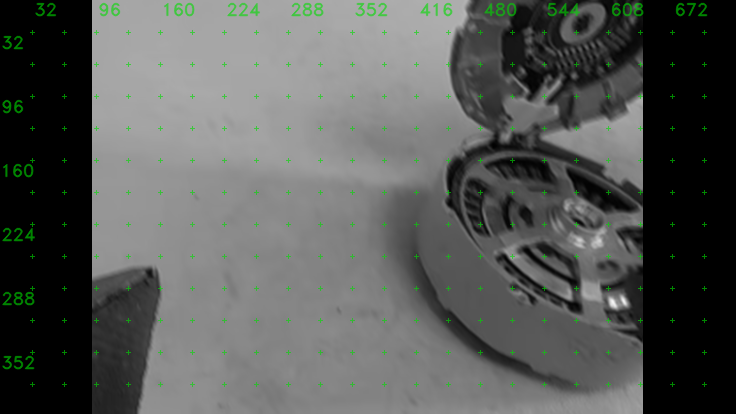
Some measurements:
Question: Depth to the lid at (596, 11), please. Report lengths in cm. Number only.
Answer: 21

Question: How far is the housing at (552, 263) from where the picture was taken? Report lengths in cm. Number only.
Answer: 20

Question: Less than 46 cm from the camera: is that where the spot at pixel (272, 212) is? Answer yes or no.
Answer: yes

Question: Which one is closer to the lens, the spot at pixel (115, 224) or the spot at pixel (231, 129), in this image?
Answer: spot at pixel (115, 224)

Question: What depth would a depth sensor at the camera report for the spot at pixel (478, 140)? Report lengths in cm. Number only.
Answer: 23

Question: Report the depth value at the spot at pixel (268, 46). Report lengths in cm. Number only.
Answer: 29

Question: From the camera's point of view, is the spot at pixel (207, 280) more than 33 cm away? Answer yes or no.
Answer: no

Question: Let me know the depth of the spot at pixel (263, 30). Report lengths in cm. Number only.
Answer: 30

